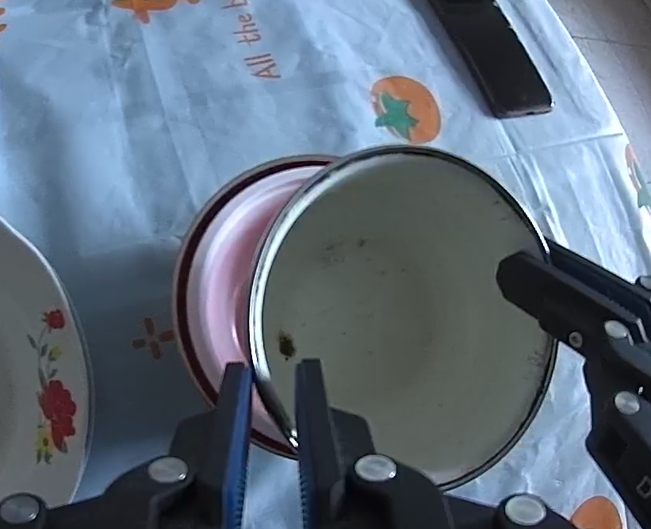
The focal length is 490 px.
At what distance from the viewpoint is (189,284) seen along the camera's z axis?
173 mm

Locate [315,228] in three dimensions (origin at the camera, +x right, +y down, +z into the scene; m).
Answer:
(-0.004, -0.012, 0.169)

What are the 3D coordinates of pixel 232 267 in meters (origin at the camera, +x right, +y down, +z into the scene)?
(-0.035, 0.001, 0.183)

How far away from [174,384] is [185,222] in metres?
0.083

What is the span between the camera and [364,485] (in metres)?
0.076

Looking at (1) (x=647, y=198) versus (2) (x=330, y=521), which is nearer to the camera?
(2) (x=330, y=521)

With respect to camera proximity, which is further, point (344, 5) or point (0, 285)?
point (344, 5)

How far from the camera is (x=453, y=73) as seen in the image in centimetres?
33.4

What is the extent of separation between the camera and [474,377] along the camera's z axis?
6.53 inches

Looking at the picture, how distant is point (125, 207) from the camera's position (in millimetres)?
233

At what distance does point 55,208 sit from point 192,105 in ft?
0.321

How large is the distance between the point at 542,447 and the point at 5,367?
0.308 m

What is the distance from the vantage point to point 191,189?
248 millimetres

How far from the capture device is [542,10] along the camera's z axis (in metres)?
0.406

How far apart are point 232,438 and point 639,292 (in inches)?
5.19

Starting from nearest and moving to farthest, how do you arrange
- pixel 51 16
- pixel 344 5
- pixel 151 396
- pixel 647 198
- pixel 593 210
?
pixel 151 396 → pixel 51 16 → pixel 344 5 → pixel 593 210 → pixel 647 198

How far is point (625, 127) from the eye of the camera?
1.771 m

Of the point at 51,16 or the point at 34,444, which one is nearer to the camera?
the point at 34,444

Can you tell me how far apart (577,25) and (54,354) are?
2.468m

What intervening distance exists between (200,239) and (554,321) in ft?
0.422

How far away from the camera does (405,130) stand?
0.995 ft

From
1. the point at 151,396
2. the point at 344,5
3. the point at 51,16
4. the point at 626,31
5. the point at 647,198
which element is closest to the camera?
the point at 151,396

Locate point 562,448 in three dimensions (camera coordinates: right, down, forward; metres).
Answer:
(0.162, 0.123, 0.282)
